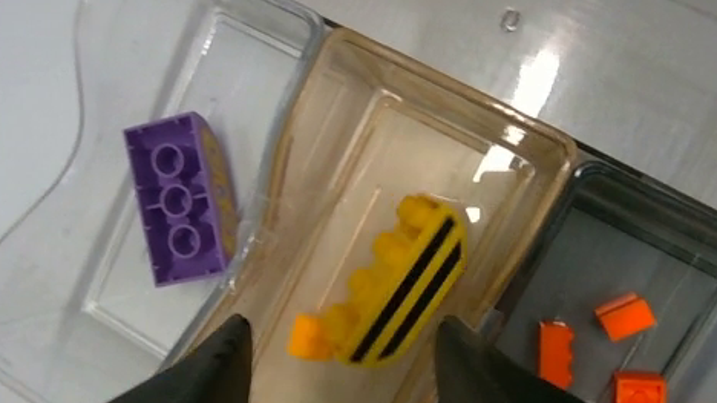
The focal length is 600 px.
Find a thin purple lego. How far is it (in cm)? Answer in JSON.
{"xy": [180, 167], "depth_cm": 23.0}
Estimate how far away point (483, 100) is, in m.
0.168
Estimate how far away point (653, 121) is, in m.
0.215
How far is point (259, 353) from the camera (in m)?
0.254
